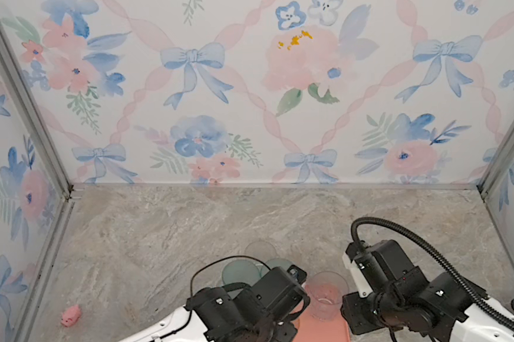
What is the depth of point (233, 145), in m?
1.19
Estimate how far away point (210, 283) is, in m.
1.05
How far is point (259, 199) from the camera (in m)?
1.23
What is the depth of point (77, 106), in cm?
108.8
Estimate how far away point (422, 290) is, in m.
0.57
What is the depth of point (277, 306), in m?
0.60
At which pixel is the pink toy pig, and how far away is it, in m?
(69, 317), 0.956 m
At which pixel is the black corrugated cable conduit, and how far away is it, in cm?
(409, 237), 56.4 cm
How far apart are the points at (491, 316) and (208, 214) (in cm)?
79.7
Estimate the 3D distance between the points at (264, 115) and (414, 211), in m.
0.48
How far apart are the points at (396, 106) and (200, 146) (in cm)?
51.5
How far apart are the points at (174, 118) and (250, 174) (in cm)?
26.9
